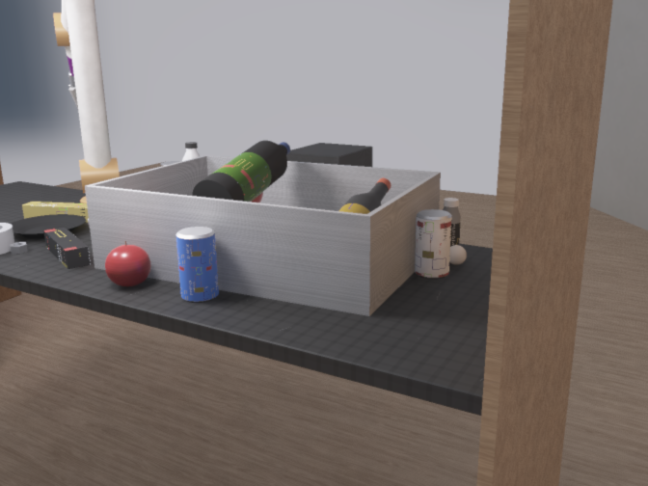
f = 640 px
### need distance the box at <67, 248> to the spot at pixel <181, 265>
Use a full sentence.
The real-world distance between the box at <67, 248> and the spot at pixel <181, 265> is approximately 34 cm.

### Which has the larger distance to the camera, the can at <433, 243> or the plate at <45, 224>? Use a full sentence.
Of the can at <433, 243> and the plate at <45, 224>, the more distant from the viewpoint is the plate.

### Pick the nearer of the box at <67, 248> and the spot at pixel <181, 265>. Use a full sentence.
In this photo, of the box at <67, 248> and the spot at pixel <181, 265>, the one closer to the camera is the spot at pixel <181, 265>.

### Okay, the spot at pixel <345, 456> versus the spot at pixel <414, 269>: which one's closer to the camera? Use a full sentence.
Measured from the camera, the closer of the spot at pixel <345, 456> and the spot at pixel <414, 269> is the spot at pixel <414, 269>.

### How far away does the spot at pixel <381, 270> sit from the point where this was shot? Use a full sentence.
Looking through the camera, the spot at pixel <381, 270> is about 108 cm away.

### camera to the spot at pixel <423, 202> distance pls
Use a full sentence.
The spot at pixel <423, 202> lies at roughly 126 cm from the camera.

